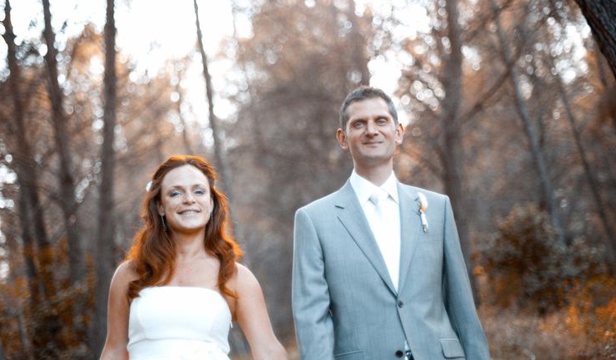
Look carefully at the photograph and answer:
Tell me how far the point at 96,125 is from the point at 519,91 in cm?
1060

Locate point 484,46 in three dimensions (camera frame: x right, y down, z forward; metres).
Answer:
(4.63, -3.50, 19.17)

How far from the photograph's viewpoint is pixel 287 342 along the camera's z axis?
16289 mm

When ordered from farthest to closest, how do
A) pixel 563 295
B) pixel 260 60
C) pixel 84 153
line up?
pixel 260 60
pixel 84 153
pixel 563 295

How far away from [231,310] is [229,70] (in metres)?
20.2

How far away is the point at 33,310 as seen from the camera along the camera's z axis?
1256 centimetres

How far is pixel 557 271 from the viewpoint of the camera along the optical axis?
14.3m

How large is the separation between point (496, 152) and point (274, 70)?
9.17 metres

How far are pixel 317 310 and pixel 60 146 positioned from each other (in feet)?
33.0

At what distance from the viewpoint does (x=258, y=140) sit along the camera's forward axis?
19.6 m

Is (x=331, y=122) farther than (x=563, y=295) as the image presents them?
Yes

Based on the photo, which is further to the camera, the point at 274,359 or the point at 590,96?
the point at 590,96

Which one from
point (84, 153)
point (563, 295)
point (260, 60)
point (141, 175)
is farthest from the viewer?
point (141, 175)

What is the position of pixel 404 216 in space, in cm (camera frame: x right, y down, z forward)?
(46, 17, 341)

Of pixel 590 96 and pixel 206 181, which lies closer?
pixel 206 181

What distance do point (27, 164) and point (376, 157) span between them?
32.1 ft

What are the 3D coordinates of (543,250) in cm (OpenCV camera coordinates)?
(467, 140, 1445)

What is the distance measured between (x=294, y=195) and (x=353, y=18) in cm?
737

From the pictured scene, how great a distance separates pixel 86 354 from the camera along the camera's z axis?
39.1ft

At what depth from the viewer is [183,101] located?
68.6 ft

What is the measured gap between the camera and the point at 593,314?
10659 millimetres

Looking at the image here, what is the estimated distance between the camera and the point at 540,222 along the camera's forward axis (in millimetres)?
14537

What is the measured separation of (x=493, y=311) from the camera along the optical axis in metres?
12.9
